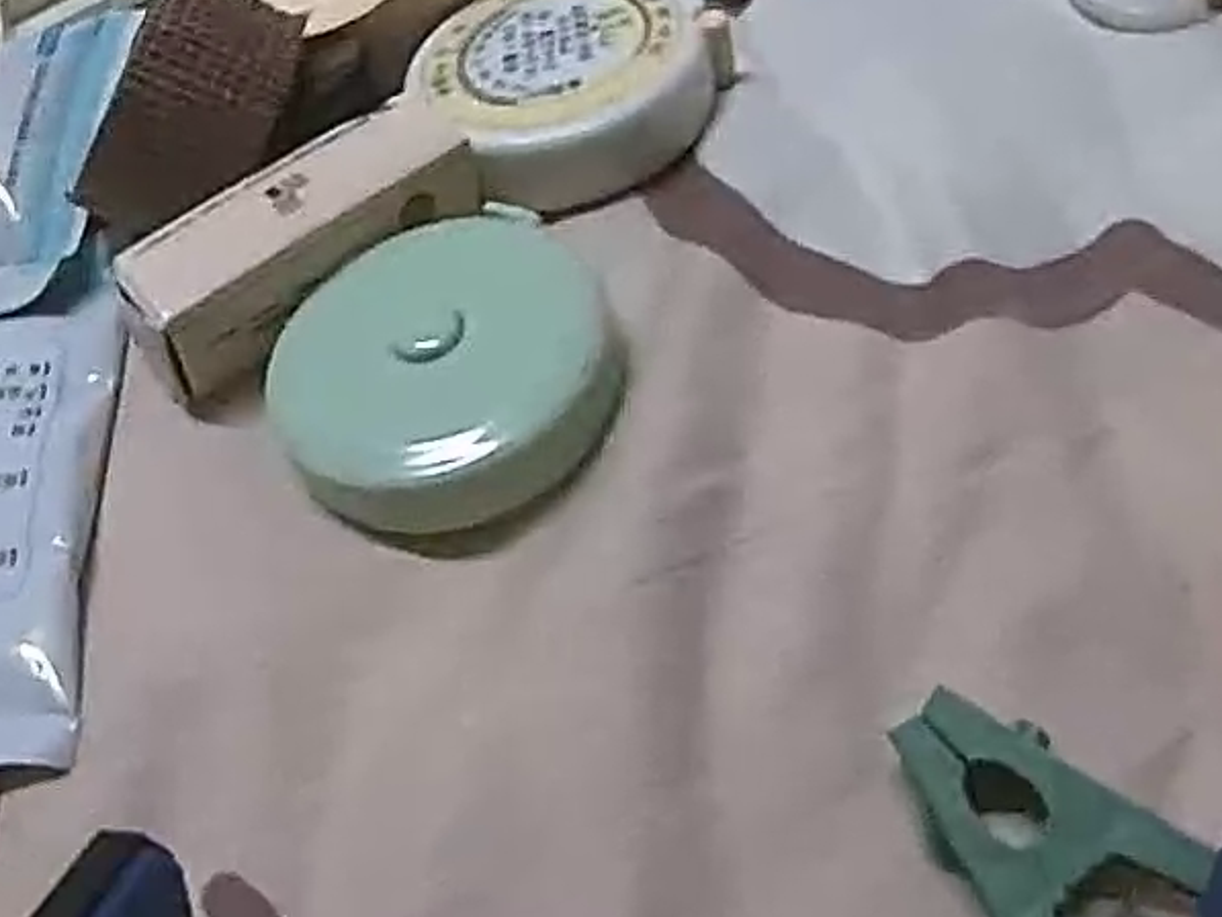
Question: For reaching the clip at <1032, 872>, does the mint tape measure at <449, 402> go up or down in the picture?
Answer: down

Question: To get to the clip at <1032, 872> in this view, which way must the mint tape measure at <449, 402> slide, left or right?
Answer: right

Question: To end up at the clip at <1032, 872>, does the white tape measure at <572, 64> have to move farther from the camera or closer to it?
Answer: closer

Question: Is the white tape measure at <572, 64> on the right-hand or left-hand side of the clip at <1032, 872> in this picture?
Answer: left

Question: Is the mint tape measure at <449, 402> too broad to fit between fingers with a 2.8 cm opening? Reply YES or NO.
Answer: YES

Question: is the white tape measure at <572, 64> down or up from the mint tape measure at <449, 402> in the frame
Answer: up

